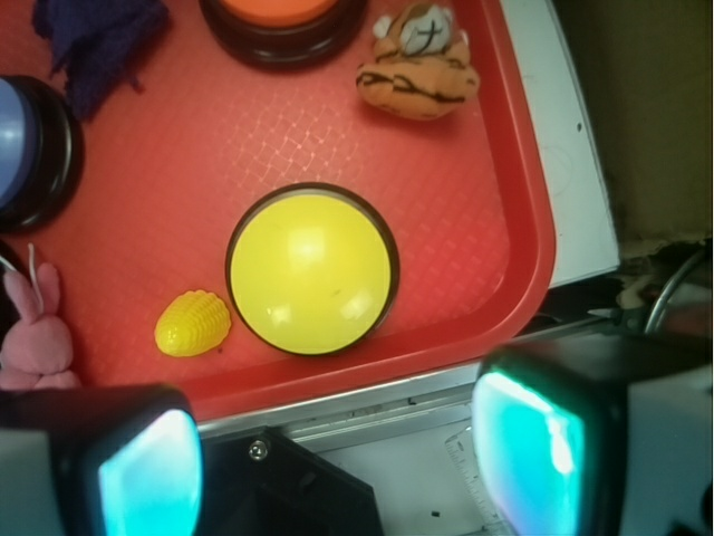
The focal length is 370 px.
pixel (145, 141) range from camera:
186 mm
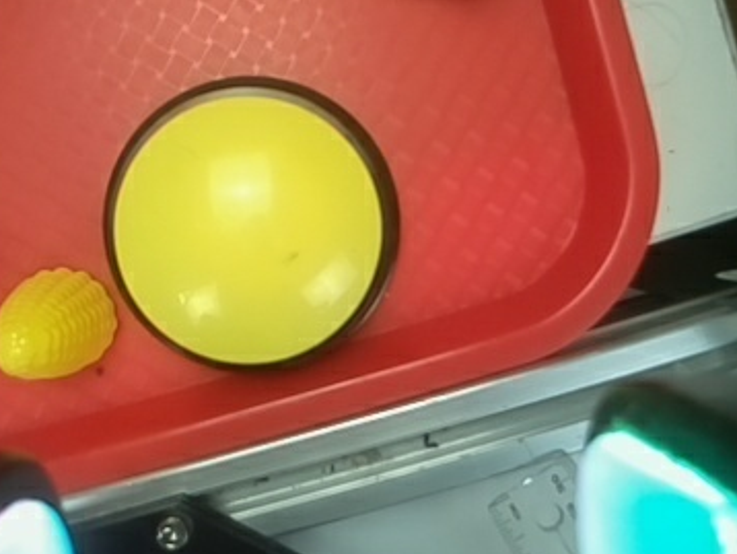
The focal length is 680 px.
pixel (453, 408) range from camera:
199 mm
